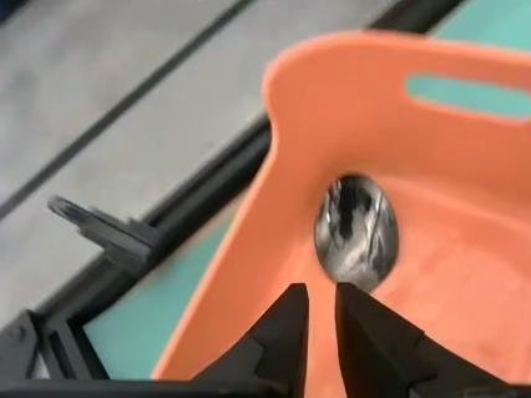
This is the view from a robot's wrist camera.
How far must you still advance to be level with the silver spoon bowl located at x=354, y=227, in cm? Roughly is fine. 7
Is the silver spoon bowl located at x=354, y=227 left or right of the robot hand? right
